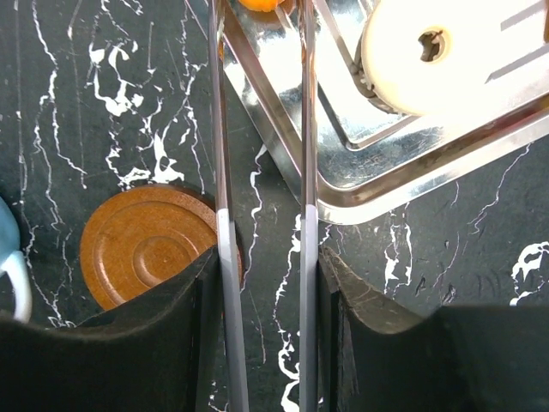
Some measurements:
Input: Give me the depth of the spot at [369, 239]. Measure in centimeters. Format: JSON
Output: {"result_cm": 24.5}
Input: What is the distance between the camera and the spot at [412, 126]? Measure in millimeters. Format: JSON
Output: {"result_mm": 222}
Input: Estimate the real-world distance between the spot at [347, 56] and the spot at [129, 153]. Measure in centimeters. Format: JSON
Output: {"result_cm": 14.9}
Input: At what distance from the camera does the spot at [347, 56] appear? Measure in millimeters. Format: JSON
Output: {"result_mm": 215}
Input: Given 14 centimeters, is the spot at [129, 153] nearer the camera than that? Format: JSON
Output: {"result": false}
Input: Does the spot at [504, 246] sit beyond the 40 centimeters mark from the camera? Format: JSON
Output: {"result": false}
